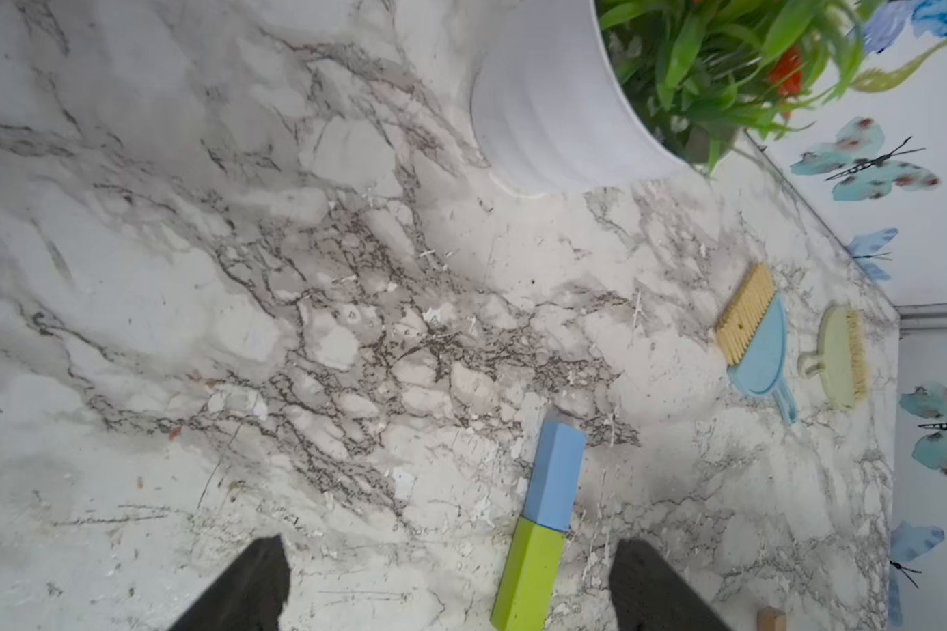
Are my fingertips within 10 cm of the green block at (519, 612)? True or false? false
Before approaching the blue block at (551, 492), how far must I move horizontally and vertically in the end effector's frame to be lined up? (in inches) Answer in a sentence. The in-plane displacement from the gripper axis to the blue block at (551, 492) amounts to 3 in right and 6 in down.
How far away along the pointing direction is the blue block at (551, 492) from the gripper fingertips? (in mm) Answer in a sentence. Measured along the approach axis, the fingertips are short of the blue block at (551, 492) by 144 mm.
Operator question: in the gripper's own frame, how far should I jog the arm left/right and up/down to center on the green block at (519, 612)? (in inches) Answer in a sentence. The alignment correction needed for the green block at (519, 612) in gripper coordinates is 2 in right and 7 in down.
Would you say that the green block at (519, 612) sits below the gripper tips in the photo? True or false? True.
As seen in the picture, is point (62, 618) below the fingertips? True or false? True.
